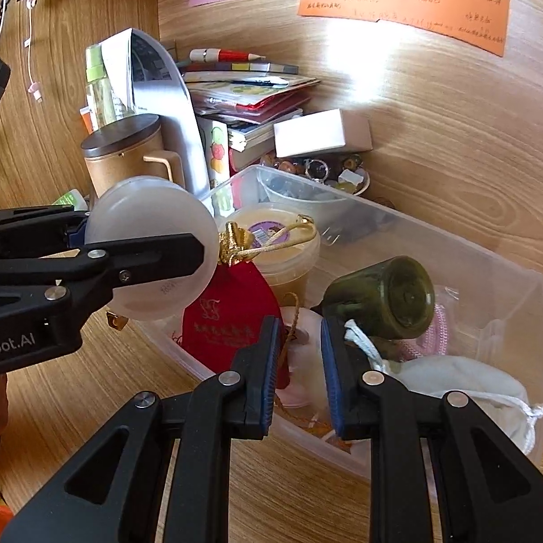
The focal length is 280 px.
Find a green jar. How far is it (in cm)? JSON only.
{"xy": [391, 291], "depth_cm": 12.0}
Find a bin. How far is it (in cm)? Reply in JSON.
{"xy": [458, 246], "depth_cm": 16.9}
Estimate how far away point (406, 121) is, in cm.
23.5
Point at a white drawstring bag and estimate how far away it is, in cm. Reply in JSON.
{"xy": [458, 381], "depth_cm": 9.1}
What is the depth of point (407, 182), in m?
0.273
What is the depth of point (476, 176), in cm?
22.4
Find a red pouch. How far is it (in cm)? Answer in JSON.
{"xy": [229, 318], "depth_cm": 12.8}
